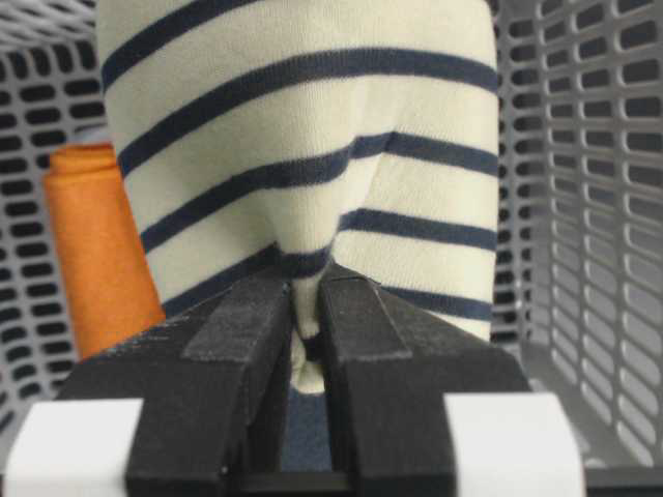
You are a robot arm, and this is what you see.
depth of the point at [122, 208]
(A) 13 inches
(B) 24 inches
(A)
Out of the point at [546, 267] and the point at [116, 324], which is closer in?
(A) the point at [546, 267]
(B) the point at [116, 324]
(B)
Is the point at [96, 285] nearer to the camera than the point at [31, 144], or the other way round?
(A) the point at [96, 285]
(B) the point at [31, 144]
(A)
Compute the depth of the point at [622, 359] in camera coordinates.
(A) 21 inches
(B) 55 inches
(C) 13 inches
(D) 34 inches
(C)
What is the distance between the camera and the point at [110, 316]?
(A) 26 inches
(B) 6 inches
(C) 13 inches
(C)
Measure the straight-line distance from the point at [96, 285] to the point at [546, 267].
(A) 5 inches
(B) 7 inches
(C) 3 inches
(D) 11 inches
(D)
